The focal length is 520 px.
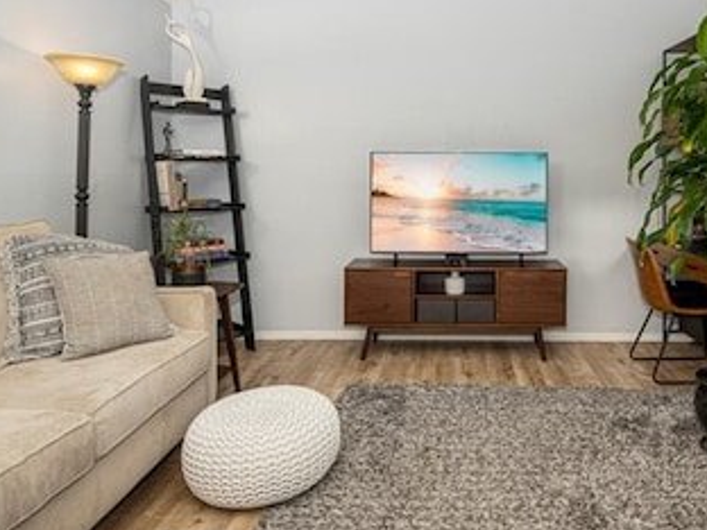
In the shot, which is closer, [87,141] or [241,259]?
[87,141]

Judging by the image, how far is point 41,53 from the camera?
2.68 metres

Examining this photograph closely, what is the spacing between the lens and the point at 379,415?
2.52 metres

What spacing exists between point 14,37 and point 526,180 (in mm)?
2655

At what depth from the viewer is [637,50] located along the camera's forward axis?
2979 millimetres

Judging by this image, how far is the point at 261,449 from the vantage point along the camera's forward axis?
6.25 ft

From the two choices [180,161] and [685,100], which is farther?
[180,161]

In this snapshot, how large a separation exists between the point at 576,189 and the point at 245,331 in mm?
2346

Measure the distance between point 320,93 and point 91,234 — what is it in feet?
5.04

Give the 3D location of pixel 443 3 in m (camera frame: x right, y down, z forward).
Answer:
(0.61, -1.76, 3.20)

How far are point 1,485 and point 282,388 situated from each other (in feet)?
2.82

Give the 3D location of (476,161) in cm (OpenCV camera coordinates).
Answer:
(80, -66, 310)

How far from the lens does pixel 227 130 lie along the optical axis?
11.4ft

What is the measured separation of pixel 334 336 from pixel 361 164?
3.91 feet

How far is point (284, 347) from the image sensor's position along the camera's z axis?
367 cm

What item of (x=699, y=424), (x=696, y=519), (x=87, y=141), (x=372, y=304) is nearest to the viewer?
(x=696, y=519)

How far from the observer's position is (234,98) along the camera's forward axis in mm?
3592

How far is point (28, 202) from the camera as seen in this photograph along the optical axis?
273cm

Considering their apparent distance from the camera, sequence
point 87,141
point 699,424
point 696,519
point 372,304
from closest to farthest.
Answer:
point 696,519 → point 699,424 → point 87,141 → point 372,304

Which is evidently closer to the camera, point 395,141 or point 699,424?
point 699,424

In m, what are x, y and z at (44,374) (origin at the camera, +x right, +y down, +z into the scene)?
(-0.98, 0.33, 2.06)

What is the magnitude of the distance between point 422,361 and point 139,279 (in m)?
1.65

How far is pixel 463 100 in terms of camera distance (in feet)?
10.8
